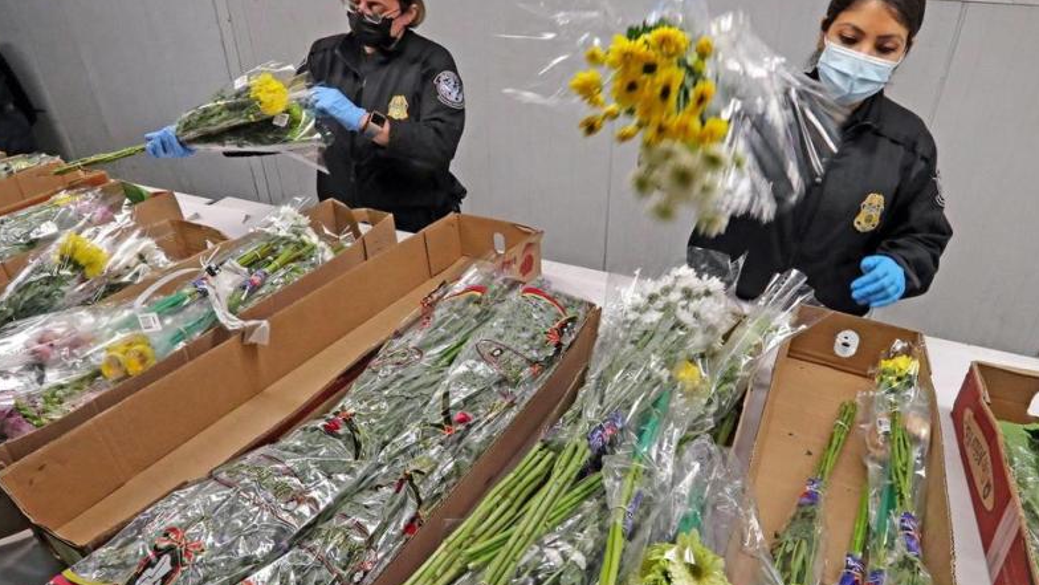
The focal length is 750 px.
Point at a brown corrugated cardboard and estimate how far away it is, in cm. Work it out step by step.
Pixel: (241, 390)
Edge pixels: (31, 518), (508, 223)
Size in the image = √((508 - 31)² + (518 - 223)²) = 561 px
Real size ≈ 84.5 cm
Distance from the camera = focal length × real size / size in the image = 750 × 84.5 / 561 = 113.0 cm
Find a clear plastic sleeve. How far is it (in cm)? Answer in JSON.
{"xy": [108, 340], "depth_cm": 114.0}
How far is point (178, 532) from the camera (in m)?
0.807
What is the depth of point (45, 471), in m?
0.923
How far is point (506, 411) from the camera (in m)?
1.038
